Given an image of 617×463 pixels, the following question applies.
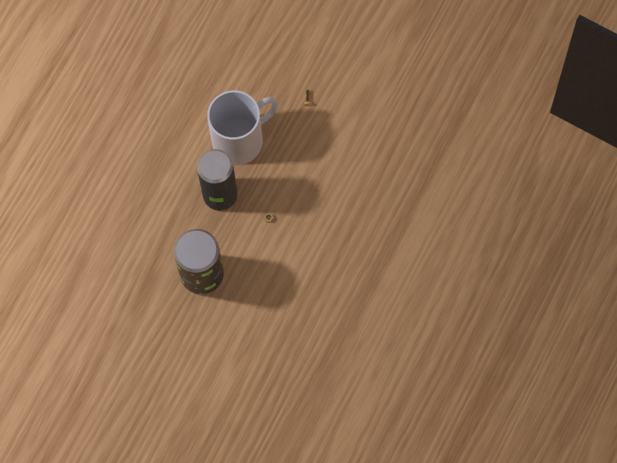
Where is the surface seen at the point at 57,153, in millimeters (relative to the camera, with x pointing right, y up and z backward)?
(-386, 120, -2914)

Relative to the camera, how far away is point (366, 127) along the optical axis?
9.578ft

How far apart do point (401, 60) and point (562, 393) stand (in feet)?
1.90

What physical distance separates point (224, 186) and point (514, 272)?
0.46 meters

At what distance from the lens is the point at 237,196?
288.1cm

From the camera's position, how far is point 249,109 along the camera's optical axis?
2.87 metres

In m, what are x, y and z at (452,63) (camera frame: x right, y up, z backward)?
(0.224, 0.261, -2.950)

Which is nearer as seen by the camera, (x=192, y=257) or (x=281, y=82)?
(x=192, y=257)

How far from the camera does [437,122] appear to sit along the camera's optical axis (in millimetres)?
2920

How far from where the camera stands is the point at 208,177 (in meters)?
2.76

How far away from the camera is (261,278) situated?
9.341ft

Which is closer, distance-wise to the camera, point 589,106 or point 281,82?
point 589,106

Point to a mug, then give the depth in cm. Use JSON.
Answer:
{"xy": [238, 124], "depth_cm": 292.0}

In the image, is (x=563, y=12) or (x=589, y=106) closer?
(x=589, y=106)

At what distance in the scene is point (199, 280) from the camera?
2.77 m

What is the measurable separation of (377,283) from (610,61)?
20.48 inches

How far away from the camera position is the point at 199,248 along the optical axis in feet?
8.97

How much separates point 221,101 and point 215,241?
0.23 meters
